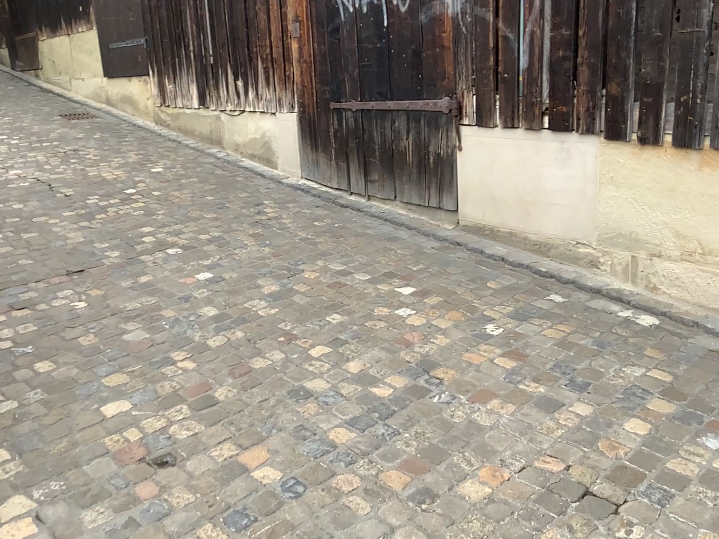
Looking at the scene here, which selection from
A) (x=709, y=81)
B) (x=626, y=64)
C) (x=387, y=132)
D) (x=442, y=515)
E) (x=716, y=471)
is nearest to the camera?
(x=442, y=515)

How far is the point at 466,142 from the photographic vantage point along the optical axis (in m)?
4.30

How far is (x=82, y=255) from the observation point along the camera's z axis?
170 inches

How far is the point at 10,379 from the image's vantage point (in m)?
2.92

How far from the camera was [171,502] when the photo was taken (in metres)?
2.21

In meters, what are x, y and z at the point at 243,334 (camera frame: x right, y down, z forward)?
(-0.53, 0.30, 3.31)

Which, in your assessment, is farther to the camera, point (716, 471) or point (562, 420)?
point (562, 420)

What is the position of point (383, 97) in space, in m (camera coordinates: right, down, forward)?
(0.16, -1.13, 4.80)

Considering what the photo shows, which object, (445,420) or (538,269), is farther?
(538,269)

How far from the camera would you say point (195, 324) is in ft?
11.2

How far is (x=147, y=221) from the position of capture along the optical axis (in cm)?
494

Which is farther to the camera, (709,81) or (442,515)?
(709,81)

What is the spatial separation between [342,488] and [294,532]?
0.24m

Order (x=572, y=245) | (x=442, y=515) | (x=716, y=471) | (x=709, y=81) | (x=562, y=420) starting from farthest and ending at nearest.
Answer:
1. (x=572, y=245)
2. (x=709, y=81)
3. (x=562, y=420)
4. (x=716, y=471)
5. (x=442, y=515)

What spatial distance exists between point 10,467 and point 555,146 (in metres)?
2.90

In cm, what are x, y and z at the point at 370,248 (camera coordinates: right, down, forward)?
(6, -13, 439)

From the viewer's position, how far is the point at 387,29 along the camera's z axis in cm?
461

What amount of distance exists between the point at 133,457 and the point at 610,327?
211cm

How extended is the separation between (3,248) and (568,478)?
3618 millimetres

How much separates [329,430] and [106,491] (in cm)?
76

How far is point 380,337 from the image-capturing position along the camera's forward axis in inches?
128

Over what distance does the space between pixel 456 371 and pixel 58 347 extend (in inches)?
68.1

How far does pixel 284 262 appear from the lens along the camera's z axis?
4.18 m
